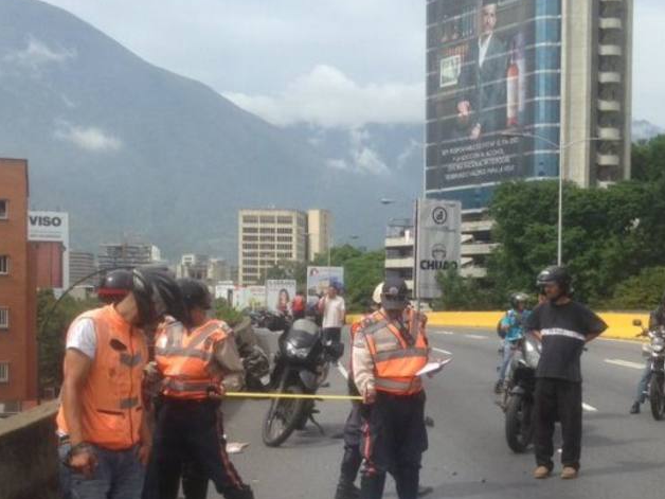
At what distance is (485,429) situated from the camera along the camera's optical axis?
1639 centimetres

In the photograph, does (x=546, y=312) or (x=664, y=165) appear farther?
(x=664, y=165)

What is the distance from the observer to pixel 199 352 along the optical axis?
29.7 feet

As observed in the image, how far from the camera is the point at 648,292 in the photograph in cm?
6427

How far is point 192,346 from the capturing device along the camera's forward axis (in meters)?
9.07

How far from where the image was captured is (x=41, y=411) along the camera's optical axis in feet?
33.7

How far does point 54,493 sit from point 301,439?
6294 mm

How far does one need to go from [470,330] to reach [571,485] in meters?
53.0

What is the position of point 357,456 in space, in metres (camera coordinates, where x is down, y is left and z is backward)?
(1.66, -0.20, -10.60)

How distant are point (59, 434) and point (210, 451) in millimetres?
2340

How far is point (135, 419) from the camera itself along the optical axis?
643 cm

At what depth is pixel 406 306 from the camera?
9413 millimetres

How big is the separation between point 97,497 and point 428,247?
28.1 meters

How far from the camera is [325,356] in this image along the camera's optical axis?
14799 millimetres

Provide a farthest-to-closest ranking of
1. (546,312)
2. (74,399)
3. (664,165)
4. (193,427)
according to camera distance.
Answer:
1. (664,165)
2. (546,312)
3. (193,427)
4. (74,399)

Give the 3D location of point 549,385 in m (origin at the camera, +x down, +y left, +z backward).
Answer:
(1.20, -1.92, -11.64)

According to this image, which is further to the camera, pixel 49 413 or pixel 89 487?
pixel 49 413

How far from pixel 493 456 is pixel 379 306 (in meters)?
4.48

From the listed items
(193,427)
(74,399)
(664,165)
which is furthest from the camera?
(664,165)

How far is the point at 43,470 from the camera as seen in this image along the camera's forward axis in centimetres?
928

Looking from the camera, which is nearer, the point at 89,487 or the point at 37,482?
the point at 89,487

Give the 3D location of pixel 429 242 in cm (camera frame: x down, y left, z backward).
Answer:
(-19, -250, -3420)

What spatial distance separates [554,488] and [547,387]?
3.18ft
